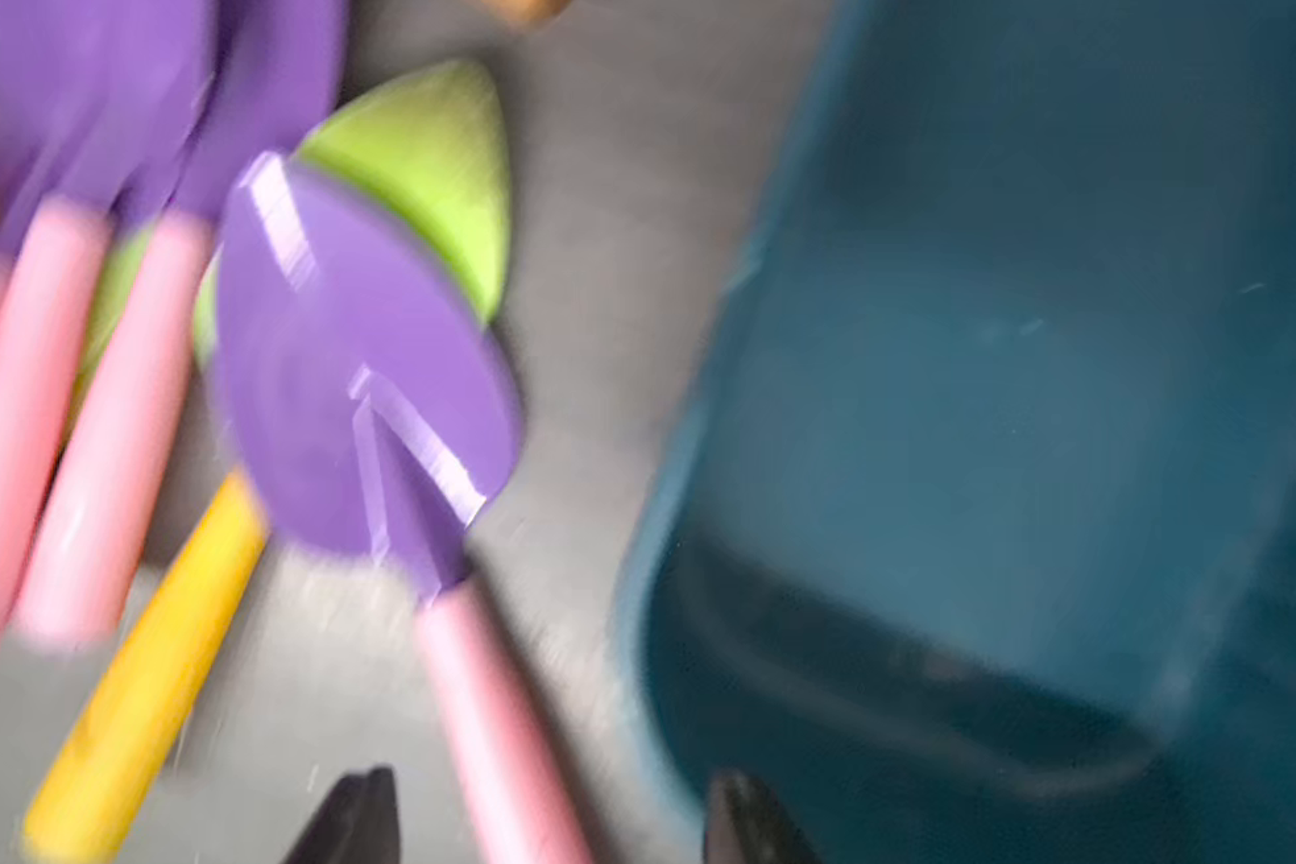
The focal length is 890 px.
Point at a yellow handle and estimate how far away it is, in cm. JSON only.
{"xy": [133, 718], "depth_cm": 22.2}
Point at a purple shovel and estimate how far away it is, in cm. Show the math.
Location: (363, 372)
Opposite edges: (250, 169), (581, 830)
Span in pixels = sqrt((581 - 250)**2 + (830 - 169)**2) = 739 px
True span ~ 18.0 cm
Depth = focal length * true span / span in pixels = 890 * 18.0 / 739 = 21.7 cm
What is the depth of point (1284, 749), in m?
0.198
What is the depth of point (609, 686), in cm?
24.3
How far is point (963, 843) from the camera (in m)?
0.205
